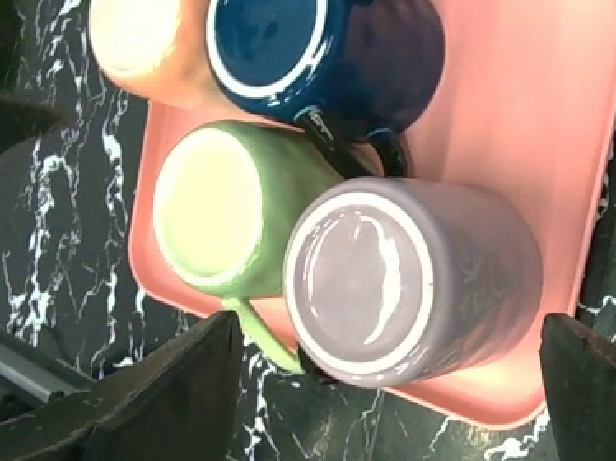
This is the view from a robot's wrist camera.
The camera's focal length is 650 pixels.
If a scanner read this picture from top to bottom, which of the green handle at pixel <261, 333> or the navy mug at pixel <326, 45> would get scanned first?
The navy mug

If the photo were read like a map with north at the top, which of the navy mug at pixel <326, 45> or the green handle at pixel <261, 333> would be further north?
The navy mug

